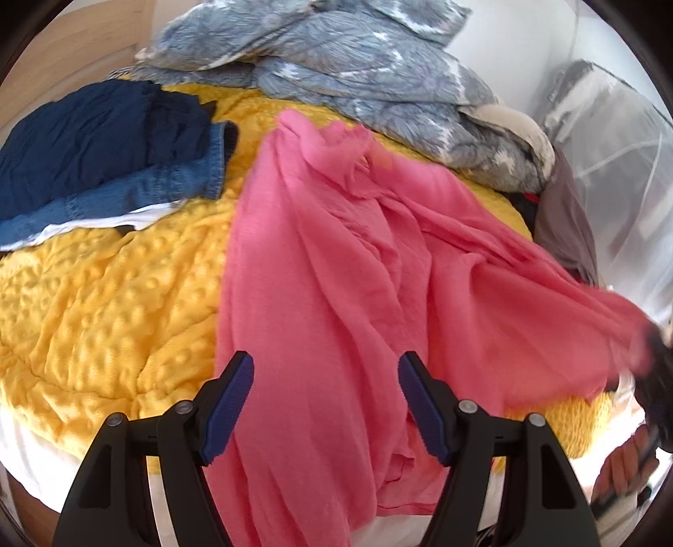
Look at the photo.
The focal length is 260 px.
| range delta the grey patterned duvet near (358, 71) minus the spot at (313, 203) | 11.9 cm |
| range delta the pink garment near (336, 269) minus the spot at (286, 356) | 3.9 cm |
| range delta the spot at (151, 371) minus the spot at (308, 449) | 2.5 cm |
| range delta the spot at (314, 294) minus the spot at (237, 342) | 3.3 cm |
| the spot at (422, 88) distance from viewpoint | 37.2 cm |
| distance between the grey patterned duvet near (358, 71) and the pink garment near (336, 269) | 41.3 cm |
